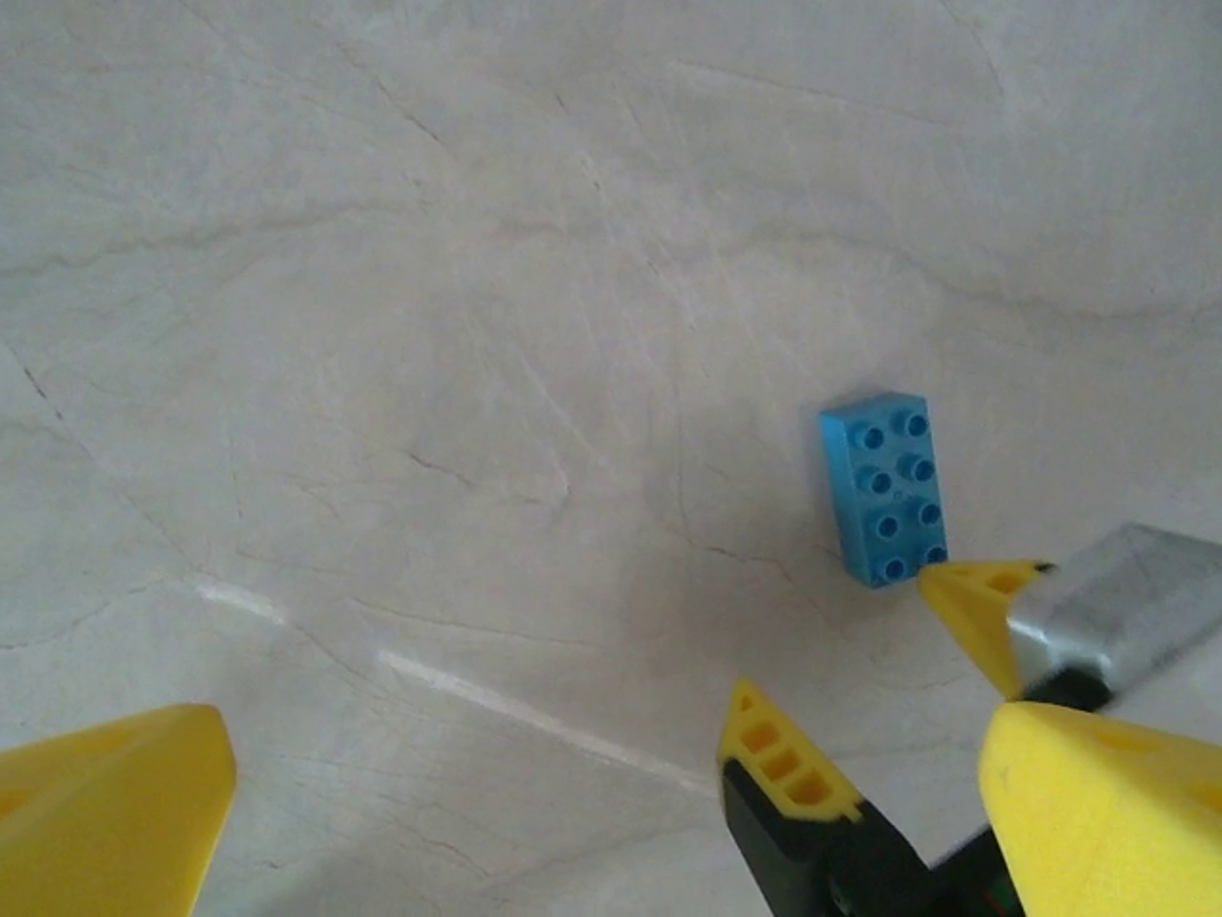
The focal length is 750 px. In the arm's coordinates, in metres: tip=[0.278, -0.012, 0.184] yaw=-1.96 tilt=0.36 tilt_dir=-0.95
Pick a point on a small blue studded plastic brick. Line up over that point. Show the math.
Small blue studded plastic brick: pixel (875, 438)
Going straight down, the gripper lands at: (505, 492)
Offset right in the picture ≈ 0.125 m
Offset up in the picture ≈ 0.017 m
Picture right, in the arm's axes = (cos(yaw), sin(yaw)) = (cos(-1.96), sin(-1.96)) = (-0.379, -0.925)
Picture up, in the arm's axes = (-sin(yaw), cos(yaw)) = (0.925, -0.379)
Move = offset right · picture right + offset up · picture up = 0.125 · (-0.379, -0.925) + 0.017 · (0.925, -0.379) = (-0.032, -0.122) m
Goal = tip + move = (0.278, -0.012) + (-0.032, -0.122) = (0.246, -0.134) m
Length of the move = √((-0.032)² + (-0.122)²) = 0.126 m
Lined up before moving (within 0.02 m)? 0.126 ≥ 0.02, so no
